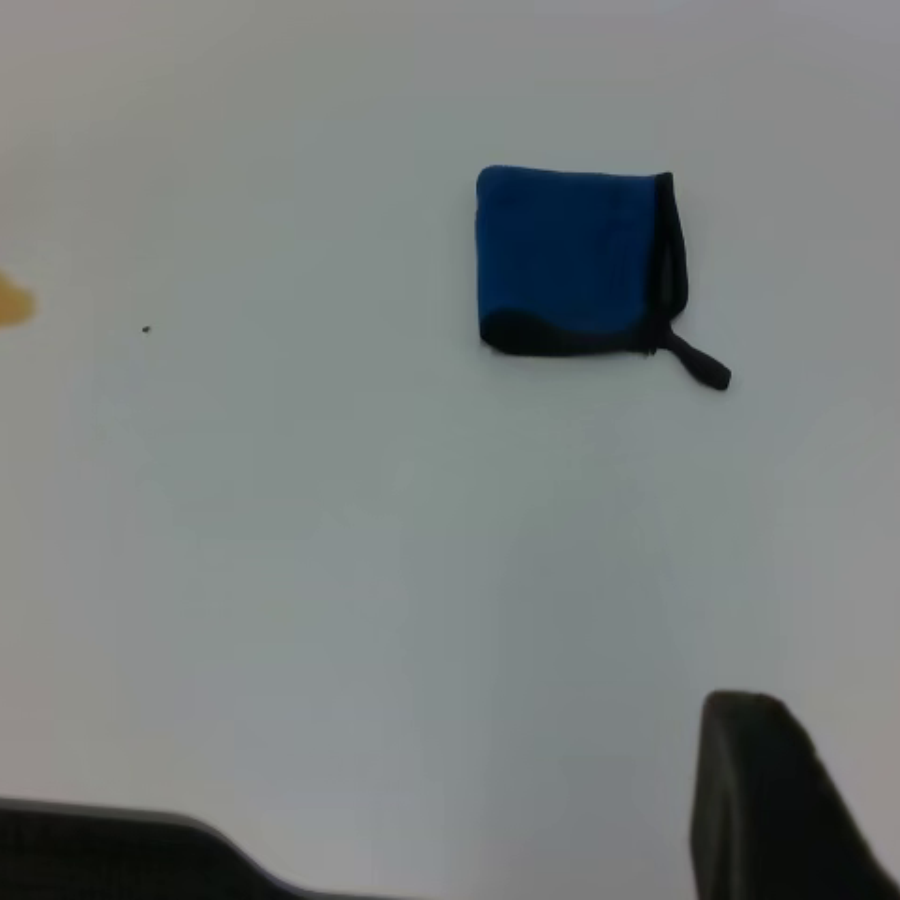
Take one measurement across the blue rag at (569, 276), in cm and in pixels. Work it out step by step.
True size ~ 11.0 cm
Opposite edges: (476, 272), (686, 281)
Apparent size = sqrt((686 - 476)**2 + (281 - 272)**2) = 210 px
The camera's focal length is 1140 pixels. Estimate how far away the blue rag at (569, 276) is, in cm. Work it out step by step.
Distance = focal length * true size / apparent size = 1140 * 11.0 / 210 = 59.7 cm
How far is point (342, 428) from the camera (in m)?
0.559
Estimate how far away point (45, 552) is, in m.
0.523
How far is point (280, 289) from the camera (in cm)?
60.5
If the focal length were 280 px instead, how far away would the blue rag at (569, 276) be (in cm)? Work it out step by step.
Distance = focal length * true size / apparent size = 280 * 11.0 / 210 = 14.7 cm
